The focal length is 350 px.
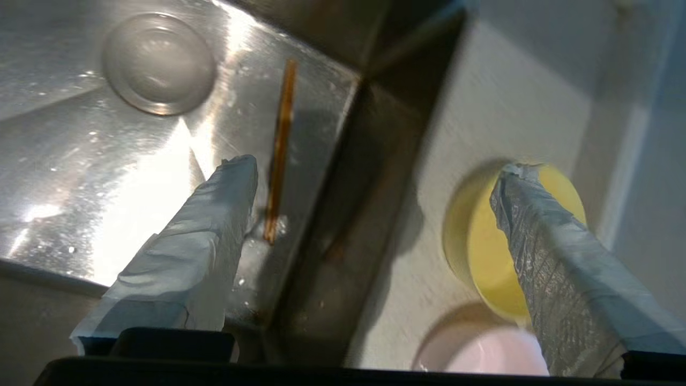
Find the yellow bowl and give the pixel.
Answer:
(482, 242)

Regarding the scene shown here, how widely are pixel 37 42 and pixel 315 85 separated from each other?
0.31 metres

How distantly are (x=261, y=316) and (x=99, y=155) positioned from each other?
0.27 m

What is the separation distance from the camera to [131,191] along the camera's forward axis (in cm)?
40.4

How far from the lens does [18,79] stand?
36.8 centimetres

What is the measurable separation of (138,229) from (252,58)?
25.5 centimetres

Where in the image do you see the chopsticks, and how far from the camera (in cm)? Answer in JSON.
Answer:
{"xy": [282, 145], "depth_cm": 46.0}

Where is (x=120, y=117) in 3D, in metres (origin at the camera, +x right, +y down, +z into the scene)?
(-0.263, -0.090, 0.401)

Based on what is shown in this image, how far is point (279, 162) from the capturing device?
0.46 m

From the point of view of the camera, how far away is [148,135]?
410 millimetres

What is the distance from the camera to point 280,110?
1.512ft

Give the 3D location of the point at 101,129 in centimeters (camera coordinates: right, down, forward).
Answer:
(-28.1, -7.5, 39.4)

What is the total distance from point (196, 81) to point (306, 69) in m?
0.14

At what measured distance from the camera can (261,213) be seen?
17.72 inches

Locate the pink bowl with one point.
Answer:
(482, 353)

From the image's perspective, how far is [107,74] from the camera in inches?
15.60

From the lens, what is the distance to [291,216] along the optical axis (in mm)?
462
